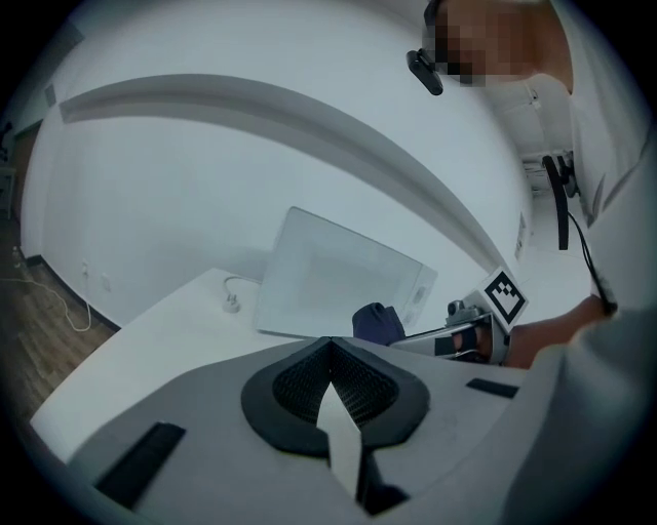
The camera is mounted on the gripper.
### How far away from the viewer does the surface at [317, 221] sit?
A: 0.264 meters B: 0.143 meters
A

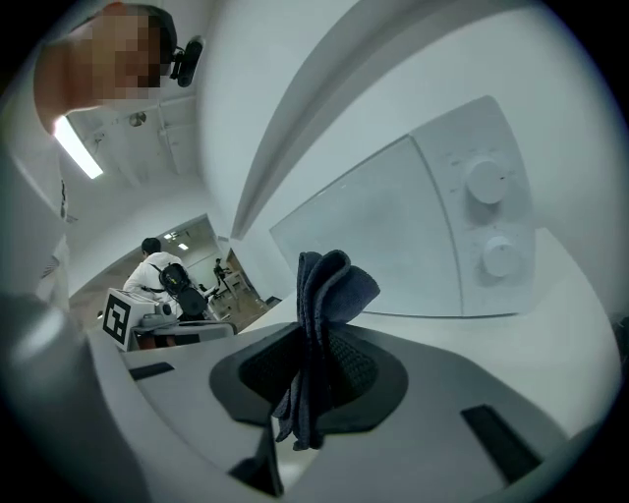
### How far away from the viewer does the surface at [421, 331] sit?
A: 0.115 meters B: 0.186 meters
B

